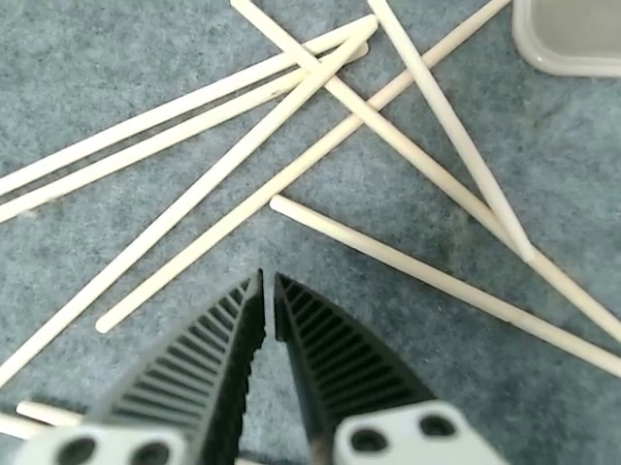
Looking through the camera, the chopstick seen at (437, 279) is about 0.152 metres away.
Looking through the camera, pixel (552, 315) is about 0.151 metres away.
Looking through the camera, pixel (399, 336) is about 0.154 metres away.
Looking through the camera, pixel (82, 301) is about 0.160 metres away.
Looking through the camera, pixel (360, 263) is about 0.157 metres away.
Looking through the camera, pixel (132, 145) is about 0.167 metres away.
